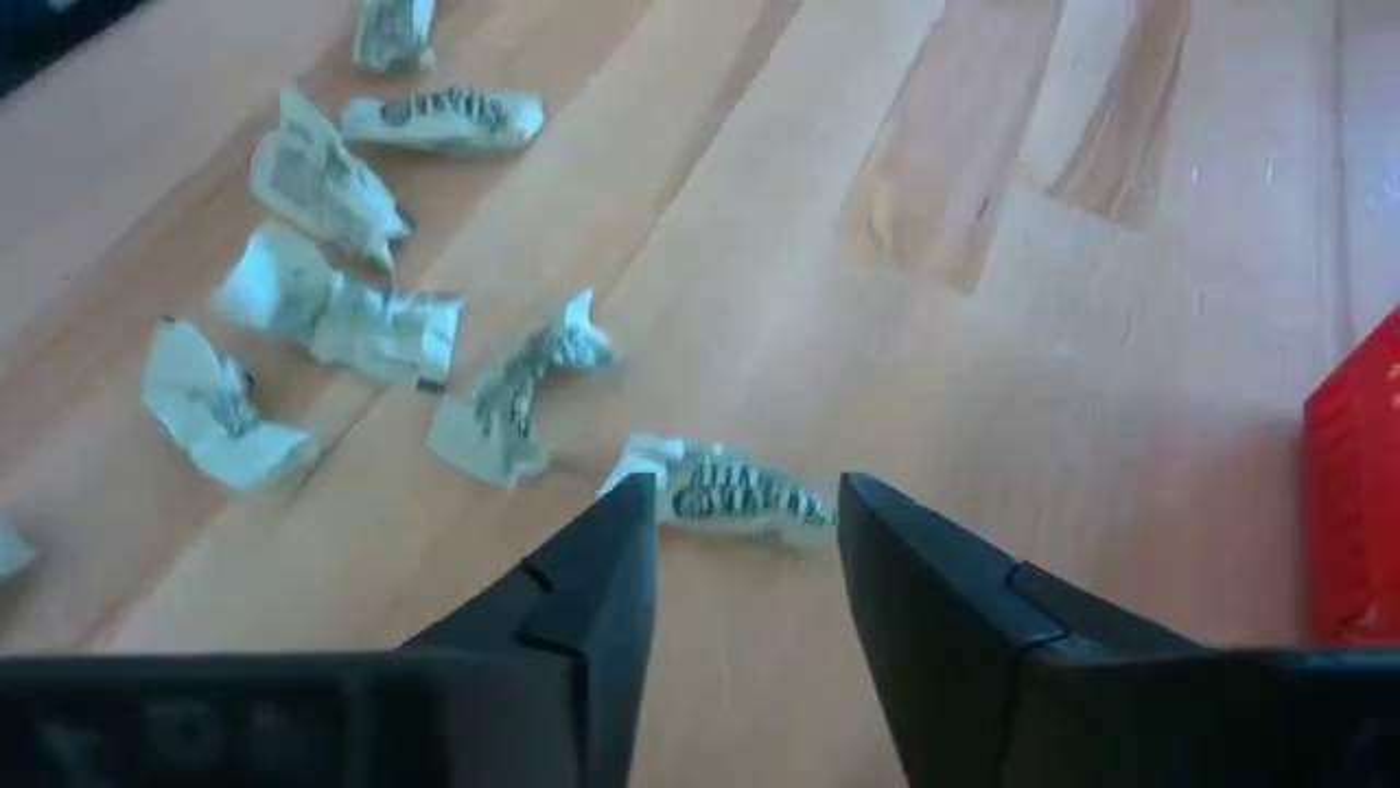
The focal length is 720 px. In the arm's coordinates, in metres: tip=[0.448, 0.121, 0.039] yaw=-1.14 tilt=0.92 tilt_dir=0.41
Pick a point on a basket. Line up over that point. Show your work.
Basket: at (1361, 500)
Where the gripper would land: (741, 596)
Error right in the image ≈ 0.129 m
Error up in the image ≈ 0.018 m
Image right, in the arm's axes = (cos(yaw), sin(yaw)) = (cos(-1.14), sin(-1.14)) = (0.418, -0.909)
Image up, in the arm's axes = (-sin(yaw), cos(yaw)) = (0.909, 0.418)
Move = error right × image right + error up × image up = 0.129 × (0.418, -0.909) + 0.018 × (0.909, 0.418) = (0.070, -0.110) m
New position = tip + move = (0.448, 0.121) + (0.070, -0.110) = (0.518, 0.011) m
Length of the move = √(0.070² + (-0.110)²) = 0.130 m
Already lined up (within 0.02 m)? 0.130 ≥ 0.02, so no
